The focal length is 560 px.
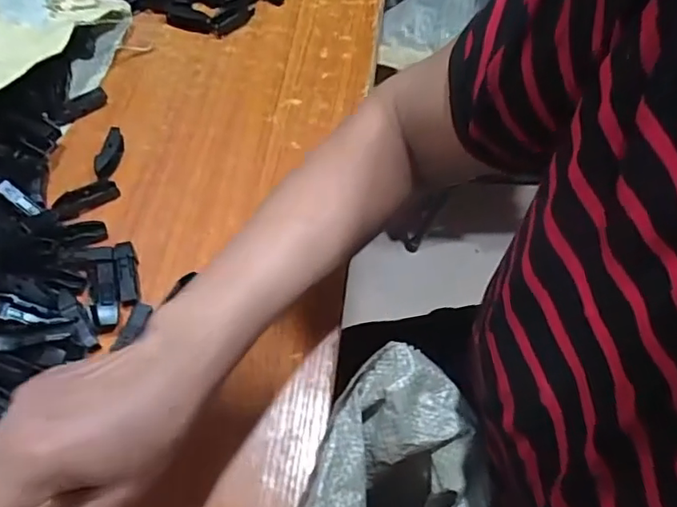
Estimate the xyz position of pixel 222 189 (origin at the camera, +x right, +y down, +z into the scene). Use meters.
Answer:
(-0.100, -0.056, 0.489)

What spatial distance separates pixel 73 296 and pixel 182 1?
0.335 metres

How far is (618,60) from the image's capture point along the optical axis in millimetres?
225

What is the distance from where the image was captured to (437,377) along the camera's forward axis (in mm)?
401

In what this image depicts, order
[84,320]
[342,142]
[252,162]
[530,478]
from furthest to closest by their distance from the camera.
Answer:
[252,162] > [84,320] > [342,142] > [530,478]

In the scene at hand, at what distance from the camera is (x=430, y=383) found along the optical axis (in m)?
0.399

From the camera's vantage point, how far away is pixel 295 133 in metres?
0.518

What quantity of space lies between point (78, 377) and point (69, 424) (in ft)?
0.102

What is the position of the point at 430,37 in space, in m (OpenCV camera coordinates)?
(0.126, -0.296, 0.769)

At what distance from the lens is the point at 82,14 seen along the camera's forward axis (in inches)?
19.85

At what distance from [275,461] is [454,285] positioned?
2.606ft

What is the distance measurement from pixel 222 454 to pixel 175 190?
0.227m

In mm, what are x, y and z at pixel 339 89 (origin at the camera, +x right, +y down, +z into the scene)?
(1, -160, 549)

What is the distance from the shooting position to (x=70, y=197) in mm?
460

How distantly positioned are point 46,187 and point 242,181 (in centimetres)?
15.9

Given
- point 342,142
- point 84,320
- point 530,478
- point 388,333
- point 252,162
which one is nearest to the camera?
point 530,478

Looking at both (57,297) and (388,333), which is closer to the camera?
(57,297)

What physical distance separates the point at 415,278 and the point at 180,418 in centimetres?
86.5

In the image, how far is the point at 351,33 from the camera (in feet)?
1.906

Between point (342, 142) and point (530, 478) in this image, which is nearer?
point (530, 478)

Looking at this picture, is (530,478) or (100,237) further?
(100,237)

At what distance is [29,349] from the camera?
15.14 inches

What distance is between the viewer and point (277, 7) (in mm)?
596
